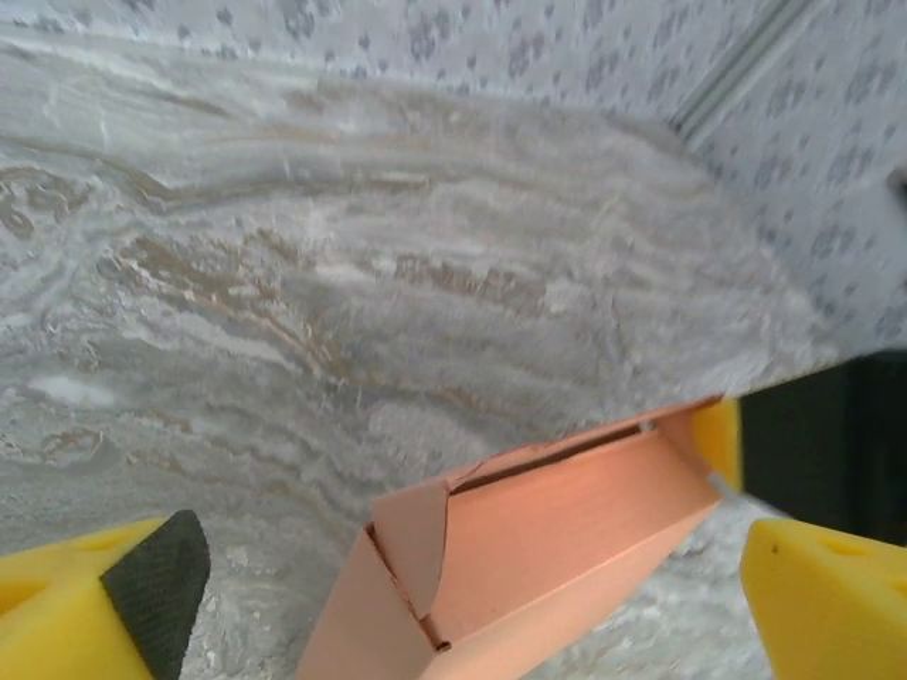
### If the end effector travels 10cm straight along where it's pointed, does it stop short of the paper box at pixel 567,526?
no

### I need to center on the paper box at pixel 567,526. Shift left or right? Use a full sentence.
Relative to the gripper, the paper box at pixel 567,526 is on the right.

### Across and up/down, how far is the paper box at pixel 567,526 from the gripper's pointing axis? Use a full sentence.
The alignment correction needed for the paper box at pixel 567,526 in the tool frame is 3.1cm to the right and 5.5cm down.

